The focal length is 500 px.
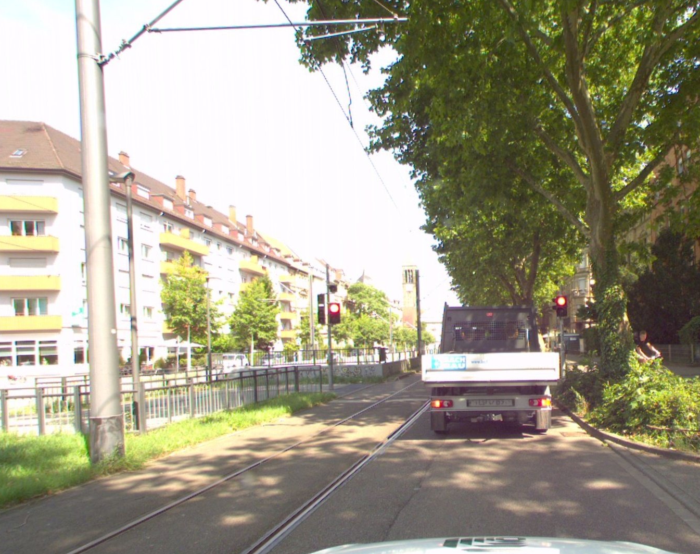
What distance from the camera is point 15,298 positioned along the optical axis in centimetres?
4458

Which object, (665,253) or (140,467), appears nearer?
(140,467)

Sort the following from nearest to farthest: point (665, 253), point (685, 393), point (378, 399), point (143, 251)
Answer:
point (685, 393), point (378, 399), point (665, 253), point (143, 251)

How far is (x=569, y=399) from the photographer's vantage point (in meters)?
10.7

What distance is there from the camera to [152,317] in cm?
5405

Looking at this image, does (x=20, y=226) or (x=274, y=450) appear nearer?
(x=274, y=450)

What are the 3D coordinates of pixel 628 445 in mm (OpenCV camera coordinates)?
(3859, 2282, 6148)

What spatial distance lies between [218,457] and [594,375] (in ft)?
26.8

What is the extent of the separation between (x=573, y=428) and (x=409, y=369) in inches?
877

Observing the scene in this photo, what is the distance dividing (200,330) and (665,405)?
130 feet

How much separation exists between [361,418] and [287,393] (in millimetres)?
5026

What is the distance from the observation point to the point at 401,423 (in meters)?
9.72

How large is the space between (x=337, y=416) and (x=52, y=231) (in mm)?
39869

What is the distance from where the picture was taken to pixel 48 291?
1749 inches

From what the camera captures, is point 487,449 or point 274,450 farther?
point 274,450

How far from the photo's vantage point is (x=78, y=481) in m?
6.59

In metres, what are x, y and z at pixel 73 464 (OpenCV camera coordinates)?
(-3.51, 2.49, 7.54)

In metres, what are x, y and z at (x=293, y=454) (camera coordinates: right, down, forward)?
(-0.76, 2.54, 7.51)

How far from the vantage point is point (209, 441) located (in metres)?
9.03

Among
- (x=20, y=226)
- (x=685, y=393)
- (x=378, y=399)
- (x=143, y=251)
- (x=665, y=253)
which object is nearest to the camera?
(x=685, y=393)

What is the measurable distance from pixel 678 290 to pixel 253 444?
22.9 m

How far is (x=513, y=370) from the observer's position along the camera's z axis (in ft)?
23.7

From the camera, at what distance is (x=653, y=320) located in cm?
2331
